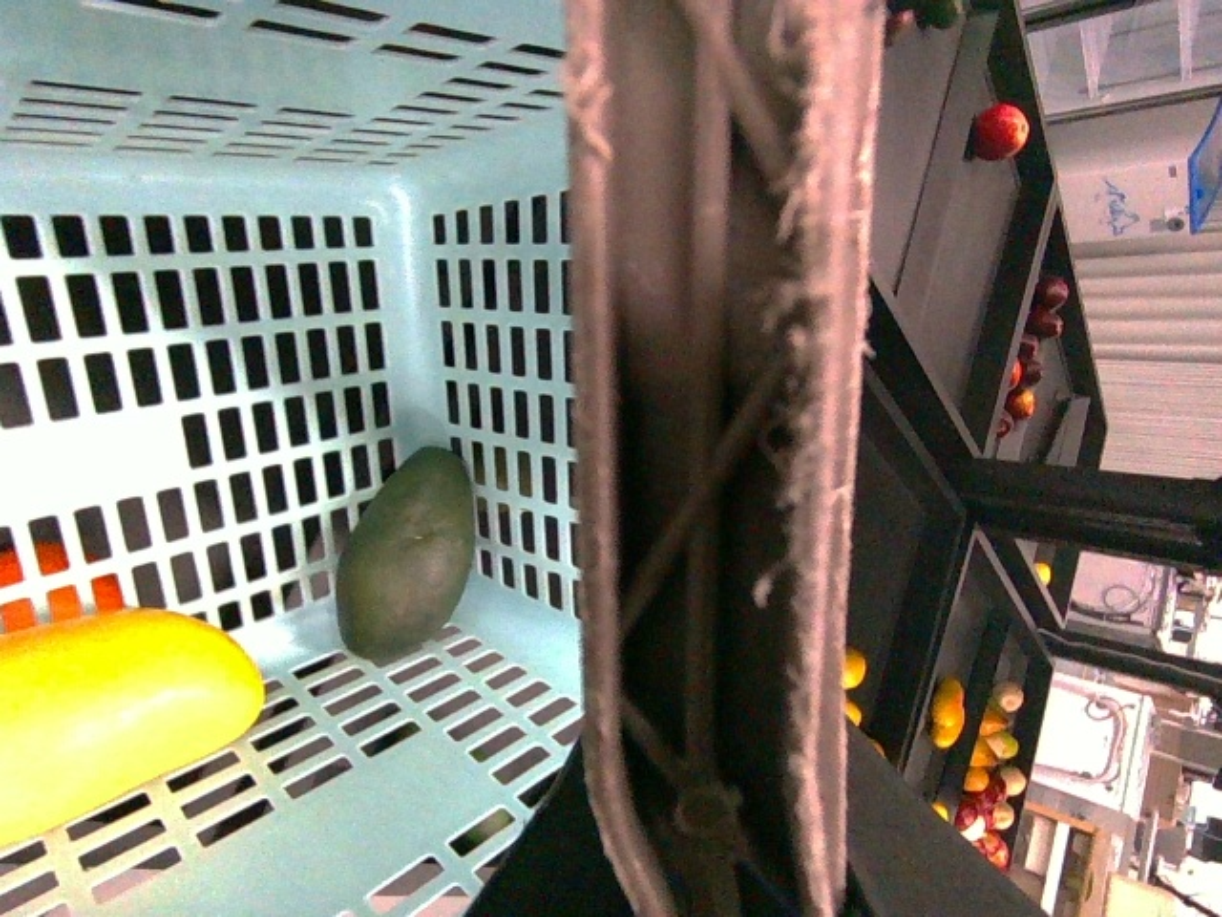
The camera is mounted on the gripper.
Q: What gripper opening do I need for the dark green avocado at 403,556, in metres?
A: 0.054 m.
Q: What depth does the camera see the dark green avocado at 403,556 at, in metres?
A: 0.320 m.
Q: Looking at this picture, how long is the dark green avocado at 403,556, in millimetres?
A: 96 mm.
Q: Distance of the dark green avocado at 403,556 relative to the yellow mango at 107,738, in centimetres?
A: 12.0 cm.
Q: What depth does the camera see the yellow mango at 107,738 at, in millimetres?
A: 233 mm.
